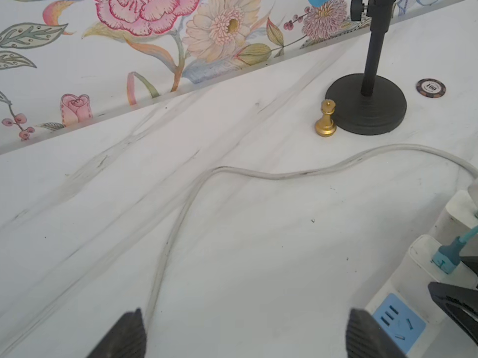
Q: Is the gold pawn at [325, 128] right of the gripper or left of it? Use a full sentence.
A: In this image, the gold pawn at [325, 128] sits on the gripper's right.
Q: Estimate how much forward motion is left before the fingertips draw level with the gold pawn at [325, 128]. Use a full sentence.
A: Ignoring sideways offset, the gold pawn at [325, 128] is ahead of the fingertips along the gripper's pointing direction by 346 mm.
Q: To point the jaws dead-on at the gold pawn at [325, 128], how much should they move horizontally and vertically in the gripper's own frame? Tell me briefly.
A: Move 106 mm to the right and 99 mm down.
